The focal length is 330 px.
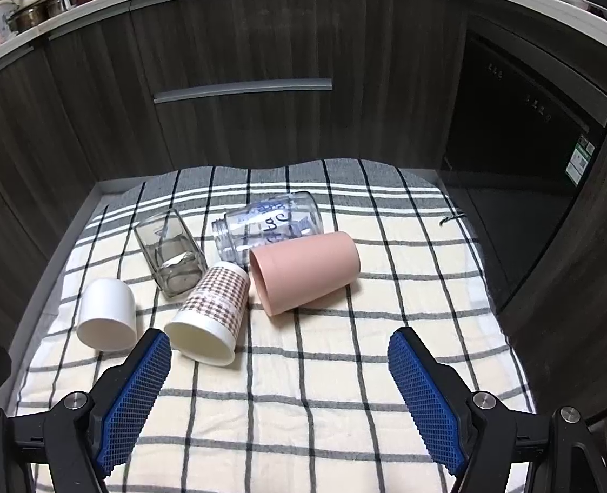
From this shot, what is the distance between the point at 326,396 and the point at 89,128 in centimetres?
126.7

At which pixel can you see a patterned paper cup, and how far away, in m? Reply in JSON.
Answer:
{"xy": [211, 313], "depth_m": 0.294}

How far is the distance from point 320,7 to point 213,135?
1.868 ft

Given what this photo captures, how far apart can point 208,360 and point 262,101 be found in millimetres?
900

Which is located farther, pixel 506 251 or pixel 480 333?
pixel 506 251

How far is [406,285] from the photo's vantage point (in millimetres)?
386

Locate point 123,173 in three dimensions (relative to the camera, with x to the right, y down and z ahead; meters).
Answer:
(-0.736, -0.303, 1.203)

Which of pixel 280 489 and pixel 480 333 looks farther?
pixel 480 333

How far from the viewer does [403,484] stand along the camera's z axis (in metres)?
0.236

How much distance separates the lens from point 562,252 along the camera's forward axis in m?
0.488

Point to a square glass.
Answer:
(168, 253)

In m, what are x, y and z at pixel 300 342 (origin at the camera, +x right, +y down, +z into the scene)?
(-0.003, 0.102, 0.343)

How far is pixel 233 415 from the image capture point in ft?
0.941

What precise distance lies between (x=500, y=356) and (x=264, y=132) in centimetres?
99.5

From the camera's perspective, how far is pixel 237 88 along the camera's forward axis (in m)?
0.961

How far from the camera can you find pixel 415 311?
36.1 centimetres

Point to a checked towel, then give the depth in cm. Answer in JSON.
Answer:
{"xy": [328, 413], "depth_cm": 28.9}

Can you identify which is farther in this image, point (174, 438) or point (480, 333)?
point (480, 333)

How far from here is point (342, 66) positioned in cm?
90.6

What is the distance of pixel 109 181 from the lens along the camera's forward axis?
1234 millimetres

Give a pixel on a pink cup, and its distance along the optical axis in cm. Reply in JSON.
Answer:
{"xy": [304, 271], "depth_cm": 33.1}

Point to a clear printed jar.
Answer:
(268, 224)

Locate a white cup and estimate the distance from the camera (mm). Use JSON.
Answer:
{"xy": [107, 315], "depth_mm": 288}
